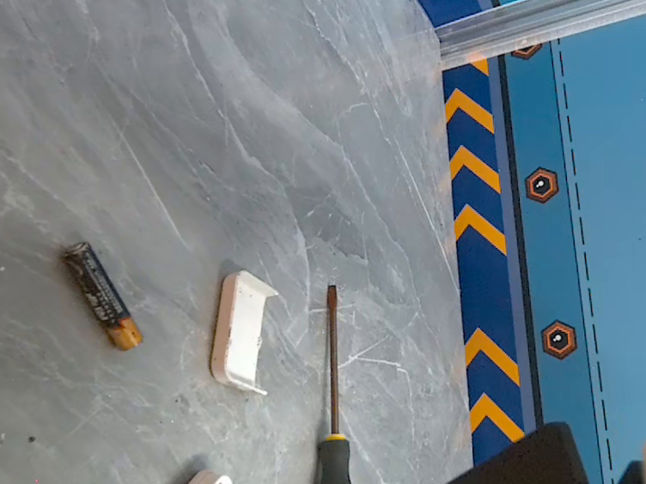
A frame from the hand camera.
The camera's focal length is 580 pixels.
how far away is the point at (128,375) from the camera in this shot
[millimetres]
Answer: 249mm.
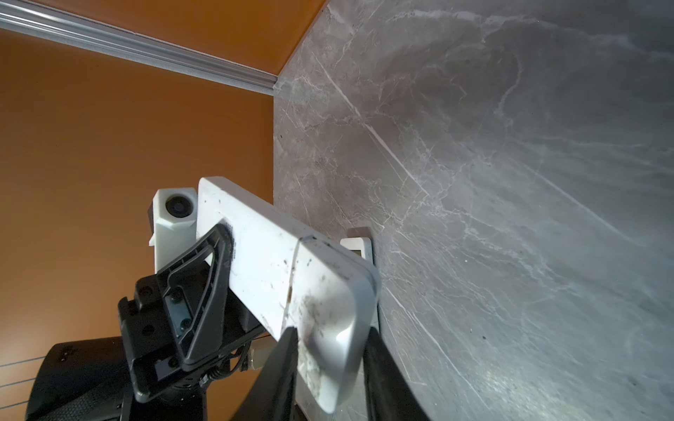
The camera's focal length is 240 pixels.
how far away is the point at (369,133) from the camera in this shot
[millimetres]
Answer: 310mm.
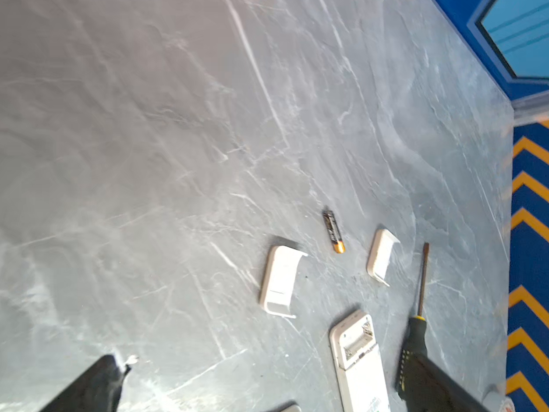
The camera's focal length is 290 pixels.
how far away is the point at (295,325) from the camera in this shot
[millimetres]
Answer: 281mm.
